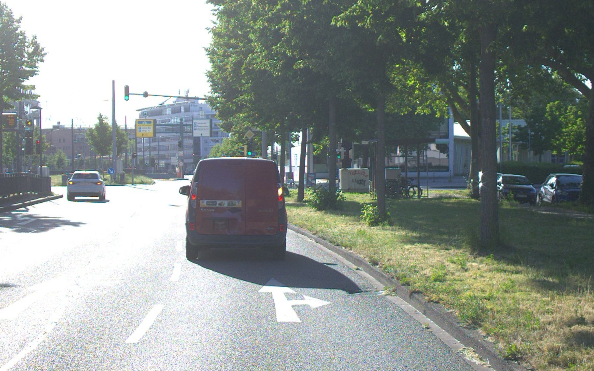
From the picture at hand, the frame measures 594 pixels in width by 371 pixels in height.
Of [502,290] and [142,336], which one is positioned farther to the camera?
[502,290]

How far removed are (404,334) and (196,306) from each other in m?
3.05

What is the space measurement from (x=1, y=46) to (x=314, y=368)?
40.0 meters

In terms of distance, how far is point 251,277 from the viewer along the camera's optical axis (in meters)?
17.8

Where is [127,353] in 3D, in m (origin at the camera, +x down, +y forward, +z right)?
(1.47, 10.24, -1.49)

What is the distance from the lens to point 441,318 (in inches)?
486

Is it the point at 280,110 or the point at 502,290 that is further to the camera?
the point at 280,110

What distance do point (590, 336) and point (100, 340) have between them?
4505 mm

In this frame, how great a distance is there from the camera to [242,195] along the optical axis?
63.1 ft

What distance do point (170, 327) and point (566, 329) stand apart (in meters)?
3.98

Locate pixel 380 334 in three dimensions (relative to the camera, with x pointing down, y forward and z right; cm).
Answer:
(148, 1165, 84)

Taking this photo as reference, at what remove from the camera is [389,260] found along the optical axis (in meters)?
18.7

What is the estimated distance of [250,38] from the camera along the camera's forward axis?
156 feet

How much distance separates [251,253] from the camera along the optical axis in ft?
65.5

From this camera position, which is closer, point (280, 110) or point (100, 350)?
point (100, 350)

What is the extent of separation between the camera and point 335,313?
13486 millimetres

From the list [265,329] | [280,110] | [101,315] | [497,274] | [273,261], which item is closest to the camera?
[265,329]

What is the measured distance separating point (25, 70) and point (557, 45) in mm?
31682

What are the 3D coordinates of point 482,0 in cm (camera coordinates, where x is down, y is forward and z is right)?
(-259, 1642, 262)

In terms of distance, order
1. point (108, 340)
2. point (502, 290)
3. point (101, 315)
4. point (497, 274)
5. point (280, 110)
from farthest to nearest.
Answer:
point (280, 110)
point (497, 274)
point (502, 290)
point (101, 315)
point (108, 340)

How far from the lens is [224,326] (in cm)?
1202

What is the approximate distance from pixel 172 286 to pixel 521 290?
206 inches

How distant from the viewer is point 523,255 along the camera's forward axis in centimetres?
1902
